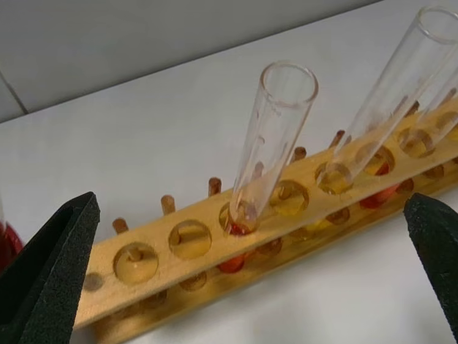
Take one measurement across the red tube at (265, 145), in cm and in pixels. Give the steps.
Physical span ~ 1.8 cm
Opposite edges: (246, 138), (291, 155)
Span in pixels = sqrt((291 - 246)**2 + (155 - 138)**2) = 48 px
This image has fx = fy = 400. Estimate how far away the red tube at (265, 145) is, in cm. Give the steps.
Distance = focal length * physical span / span in pixels = 400 * 1.8 / 48 = 15.0 cm
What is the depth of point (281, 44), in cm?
39.4
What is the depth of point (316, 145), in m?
0.342
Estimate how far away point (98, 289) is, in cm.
19.5
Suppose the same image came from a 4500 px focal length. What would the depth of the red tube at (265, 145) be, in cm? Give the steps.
Distance = focal length * physical span / span in pixels = 4500 * 1.8 / 48 = 168.8 cm
